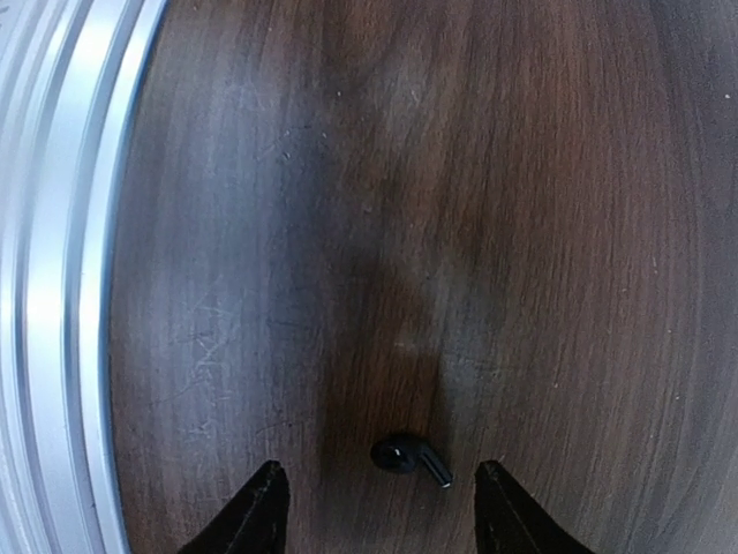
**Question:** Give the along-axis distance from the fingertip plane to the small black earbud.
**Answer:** 0.9 in

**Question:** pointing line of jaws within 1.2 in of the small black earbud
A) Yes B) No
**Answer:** A

